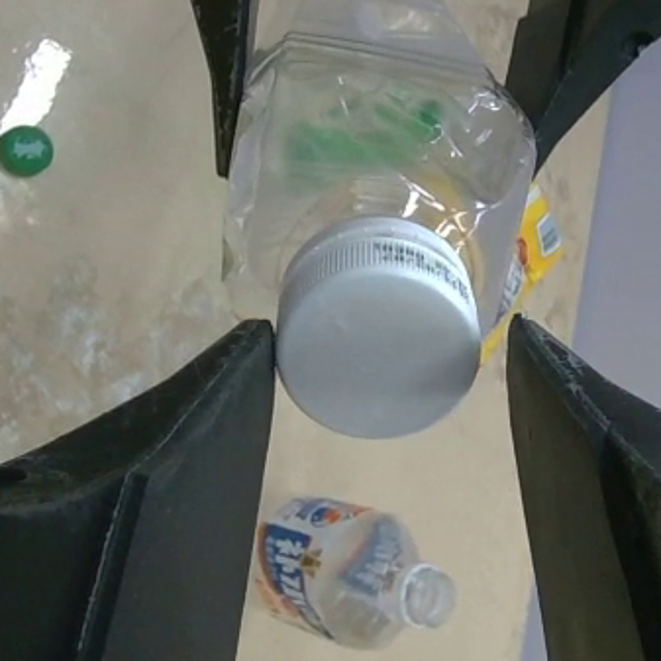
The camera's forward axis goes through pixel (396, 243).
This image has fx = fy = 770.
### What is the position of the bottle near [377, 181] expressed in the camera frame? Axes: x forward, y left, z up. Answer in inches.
(7.1, 0.2, 0.6)

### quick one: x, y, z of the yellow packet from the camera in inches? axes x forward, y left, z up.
(29.9, -5.6, -0.1)

